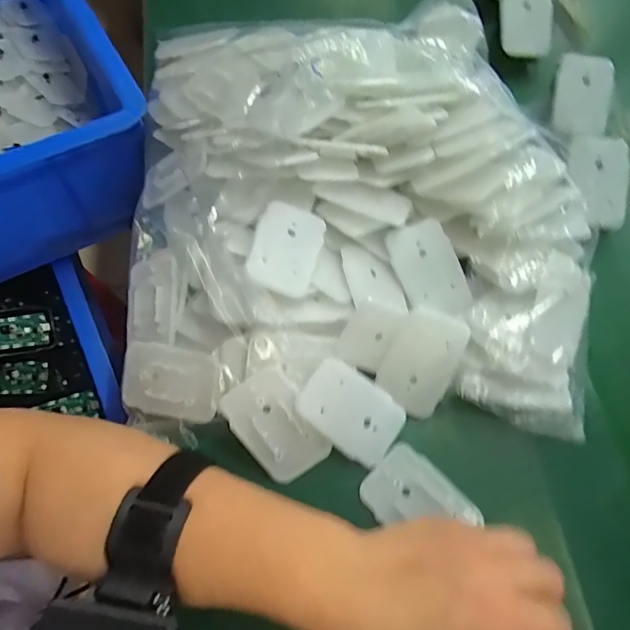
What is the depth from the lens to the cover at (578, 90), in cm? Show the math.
Edges: (571, 52), (571, 138)
True size parallel to the image plane ≈ 7.1 cm
Size in the image = 138 - 52 = 86 px
Focal length ≈ 490 px
Distance from the camera = focal length × true size / size in the image = 490 × 7.1 / 86 = 40.5 cm
